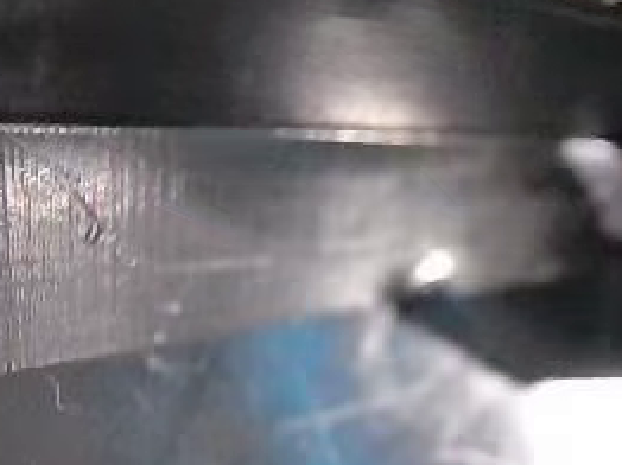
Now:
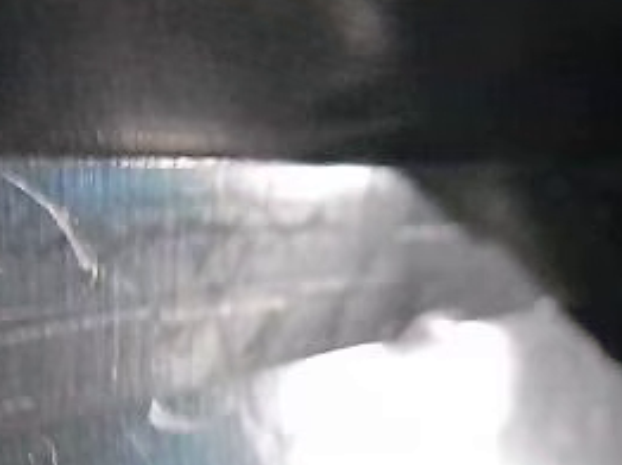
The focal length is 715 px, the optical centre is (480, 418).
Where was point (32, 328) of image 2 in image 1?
moved
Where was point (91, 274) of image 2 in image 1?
moved
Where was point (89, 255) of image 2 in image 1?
moved
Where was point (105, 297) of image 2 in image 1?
moved
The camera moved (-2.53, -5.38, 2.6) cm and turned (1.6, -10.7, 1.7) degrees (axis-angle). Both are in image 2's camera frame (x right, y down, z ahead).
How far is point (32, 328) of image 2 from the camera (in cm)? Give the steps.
In image 1: it moved, so can't triangulate
Depth by eye ≈ 6.3 cm
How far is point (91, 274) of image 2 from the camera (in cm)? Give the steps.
In image 1: it moved, so can't triangulate
Depth by eye ≈ 6.6 cm
